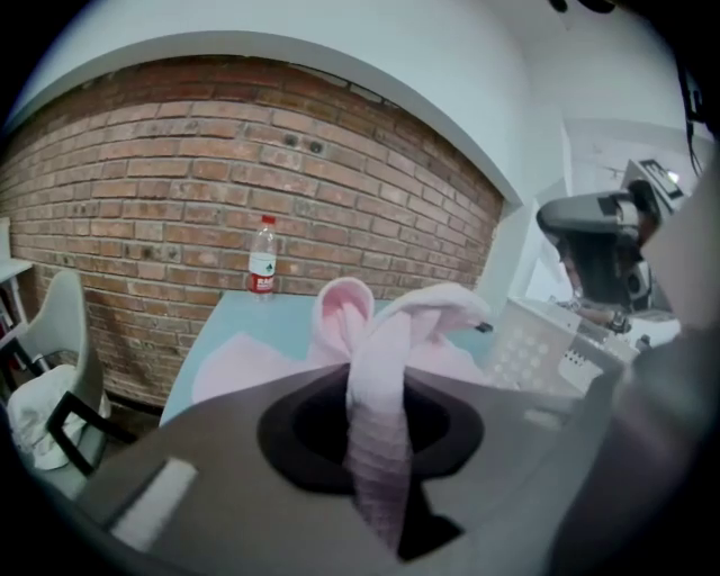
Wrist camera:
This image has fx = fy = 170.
depth of pixel (430,237)
(in centimeters) Number only. -> 65.9
How far does pixel (289,146) lie from the point of view of this shot? (in centimeters) Number only. -> 36.3
What's the distance to pixel (484,282) from the camera position? (in centimeters) Number only. -> 92.2
Depth to pixel (411,195), please. (in centimeters) Number only. -> 55.7
